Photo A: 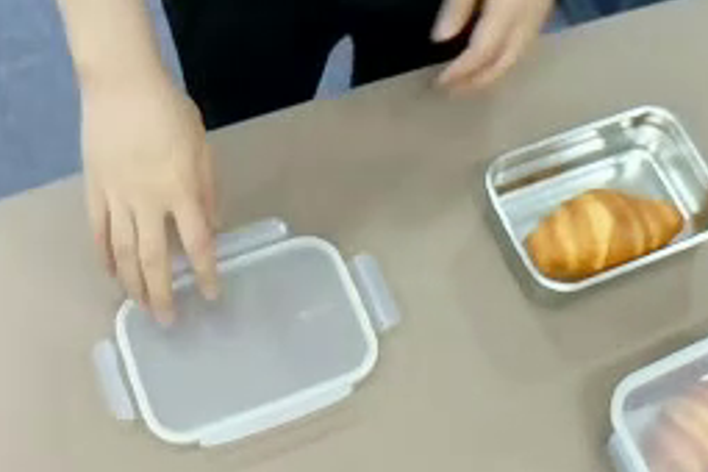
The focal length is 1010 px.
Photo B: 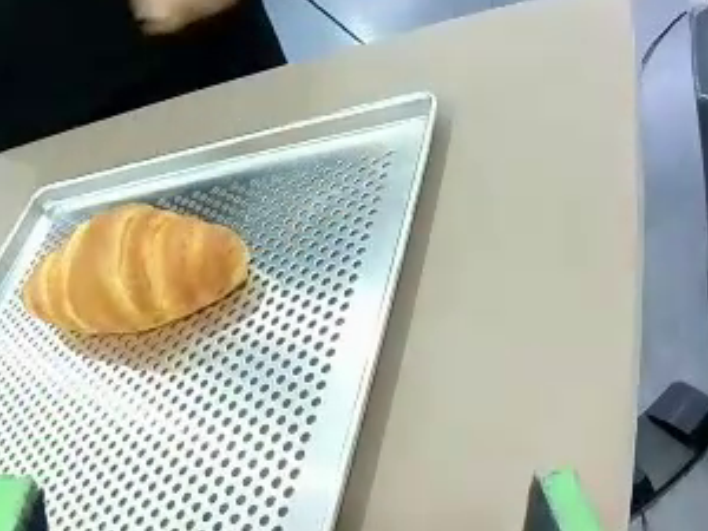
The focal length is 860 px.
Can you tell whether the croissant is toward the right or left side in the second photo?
Left
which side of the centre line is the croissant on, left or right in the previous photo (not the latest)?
Right
